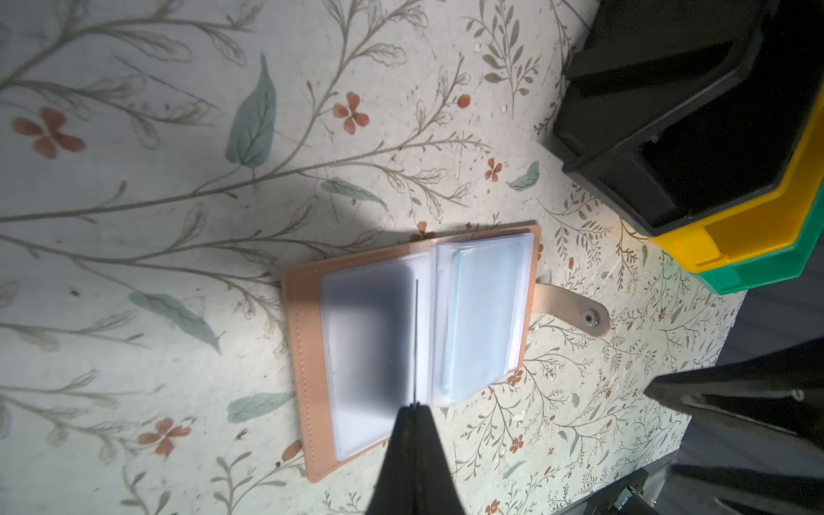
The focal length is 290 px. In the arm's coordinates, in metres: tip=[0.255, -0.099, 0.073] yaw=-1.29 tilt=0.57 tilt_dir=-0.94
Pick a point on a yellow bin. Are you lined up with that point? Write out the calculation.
Yellow bin: at (725, 240)
Where the gripper would land: (357, 345)
Error right in the image ≈ 0.340 m
Error up in the image ≈ 0.013 m
Image right, in the arm's axes = (cos(yaw), sin(yaw)) = (cos(-1.29), sin(-1.29)) = (0.277, -0.961)
Image up, in the arm's axes = (-sin(yaw), cos(yaw)) = (0.961, 0.277)
Move = error right × image right + error up × image up = 0.340 × (0.277, -0.961) + 0.013 × (0.961, 0.277) = (0.107, -0.323) m
Target = tip + move = (0.255, -0.099) + (0.107, -0.323) = (0.362, -0.422) m
Length of the move = √(0.107² + (-0.323)²) = 0.340 m
Lined up (within 0.02 m)? 0.340 ≥ 0.02, so no
